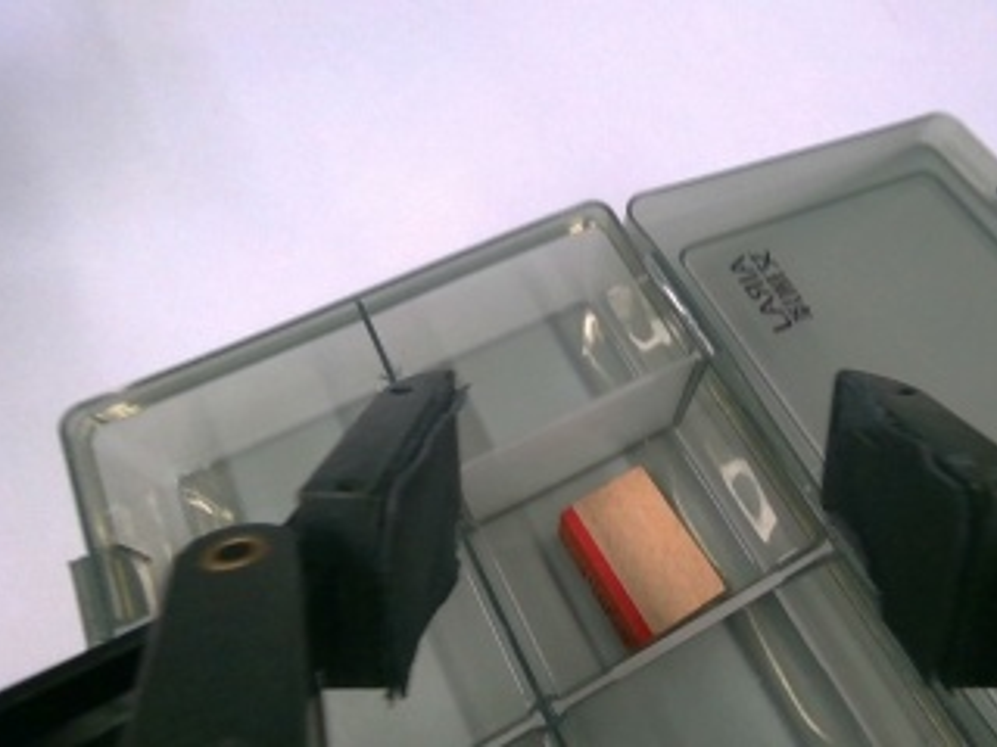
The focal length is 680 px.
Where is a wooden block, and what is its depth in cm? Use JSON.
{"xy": [637, 555], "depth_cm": 15.5}
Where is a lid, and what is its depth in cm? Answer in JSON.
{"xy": [873, 256], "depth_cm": 20.8}
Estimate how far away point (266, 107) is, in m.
0.23
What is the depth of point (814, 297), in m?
0.20
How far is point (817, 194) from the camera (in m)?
0.21
